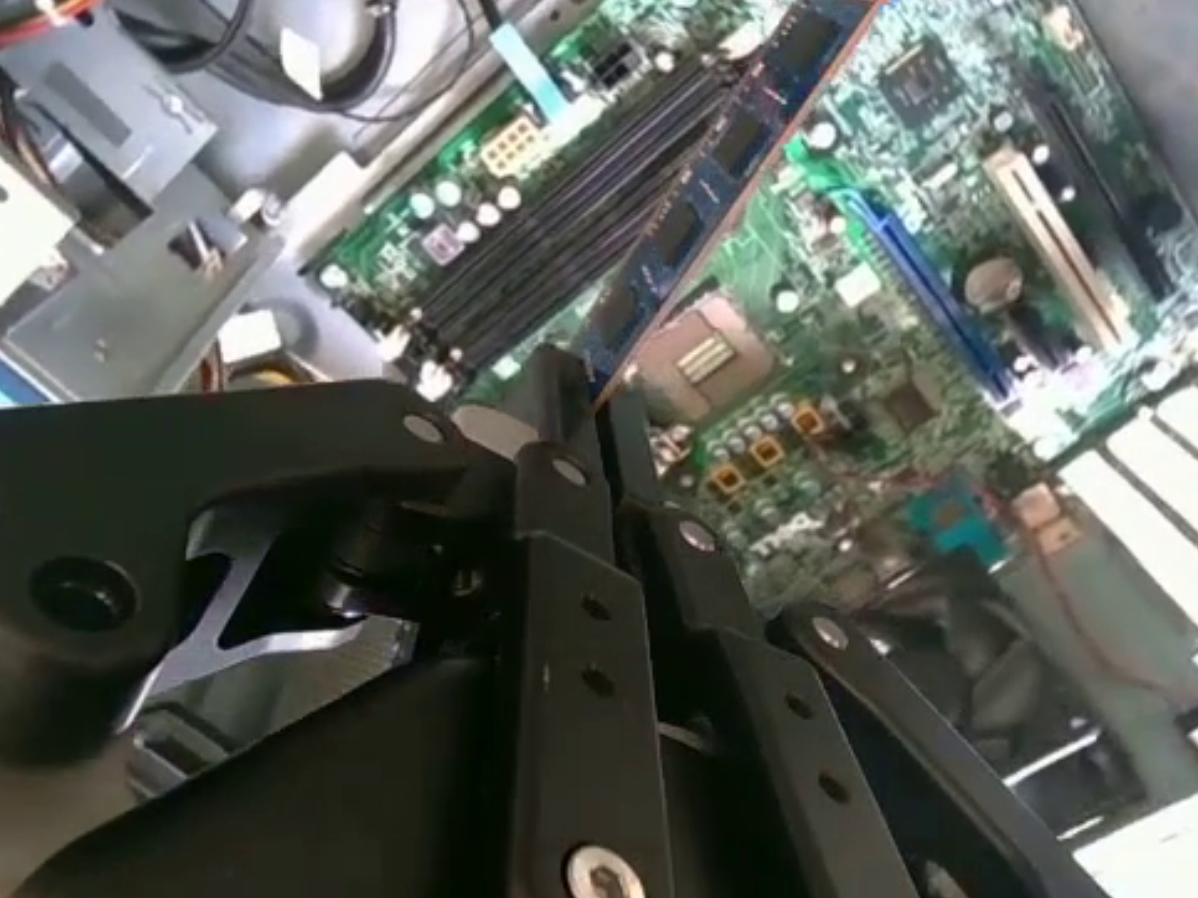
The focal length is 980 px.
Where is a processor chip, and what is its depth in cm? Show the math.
Position in the image: (703, 360)
Endpoints: (655, 398), (749, 324)
Span in the image = √((749 − 655)² + (398 − 324)²) = 120 px
True span ≈ 4.3 cm
Distance = focal length × true span / span in the image = 980 × 4.3 / 120 = 35.1 cm
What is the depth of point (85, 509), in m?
0.075
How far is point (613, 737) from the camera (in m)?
0.075
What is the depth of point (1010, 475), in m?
0.370
